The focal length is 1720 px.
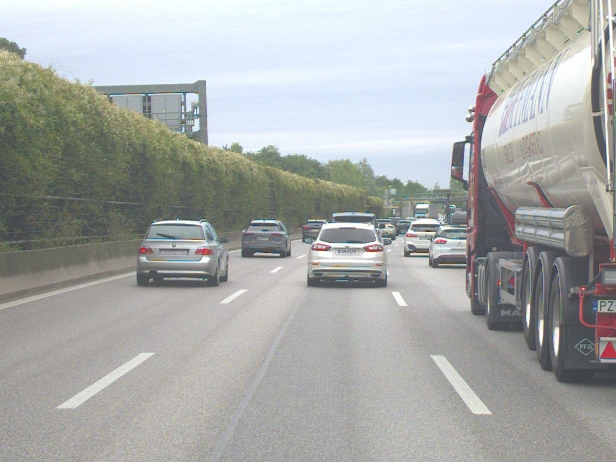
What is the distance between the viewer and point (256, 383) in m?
15.8

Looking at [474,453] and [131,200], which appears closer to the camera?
[474,453]

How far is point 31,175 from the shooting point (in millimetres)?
35615

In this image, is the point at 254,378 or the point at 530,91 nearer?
the point at 254,378

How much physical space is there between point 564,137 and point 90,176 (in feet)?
89.9

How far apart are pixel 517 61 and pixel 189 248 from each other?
14575mm

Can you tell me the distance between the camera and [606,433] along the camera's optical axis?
40.2 feet

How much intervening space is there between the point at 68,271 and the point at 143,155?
1565cm

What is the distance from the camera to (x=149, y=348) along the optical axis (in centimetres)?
1989

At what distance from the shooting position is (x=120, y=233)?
48810 mm

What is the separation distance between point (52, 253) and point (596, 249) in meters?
22.9

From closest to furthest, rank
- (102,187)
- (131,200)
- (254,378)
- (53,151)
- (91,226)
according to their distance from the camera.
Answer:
(254,378)
(53,151)
(91,226)
(102,187)
(131,200)

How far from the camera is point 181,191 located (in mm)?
61282

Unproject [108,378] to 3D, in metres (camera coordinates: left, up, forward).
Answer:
(1.87, -1.38, 16.20)

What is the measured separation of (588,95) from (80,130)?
2840 centimetres

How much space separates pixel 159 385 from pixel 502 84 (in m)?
12.0

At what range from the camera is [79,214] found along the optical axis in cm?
4067

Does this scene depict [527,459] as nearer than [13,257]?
Yes

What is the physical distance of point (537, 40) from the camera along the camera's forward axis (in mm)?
20082

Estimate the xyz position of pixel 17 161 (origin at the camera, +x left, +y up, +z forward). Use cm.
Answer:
(588, 139, 3499)

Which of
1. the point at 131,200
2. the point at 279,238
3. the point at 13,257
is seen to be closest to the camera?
the point at 13,257

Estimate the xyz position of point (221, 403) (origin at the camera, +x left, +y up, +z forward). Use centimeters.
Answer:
(71, -141, 1415)

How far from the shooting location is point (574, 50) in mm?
17906
